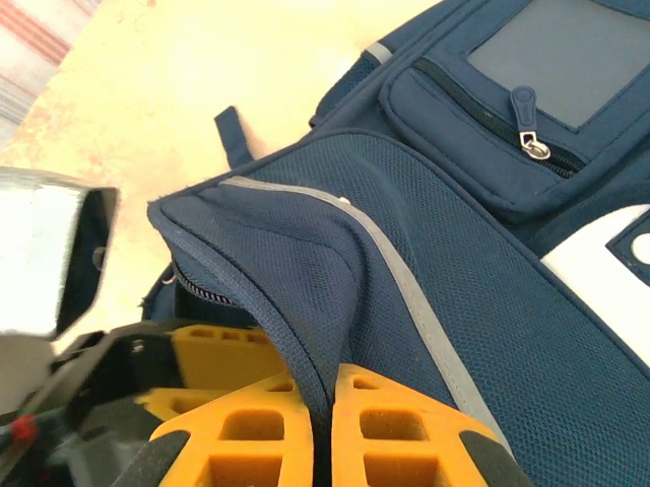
camera-to-point x=105, y=422 distance (inches): 4.0
point x=36, y=331 distance from viewpoint (inches): 4.2
distant one of point x=58, y=470, point x=215, y=73: point x=215, y=73
nearer to lens (point x=329, y=50 / point x=20, y=29): point x=329, y=50
point x=342, y=400 distance to camera (inches): 2.9
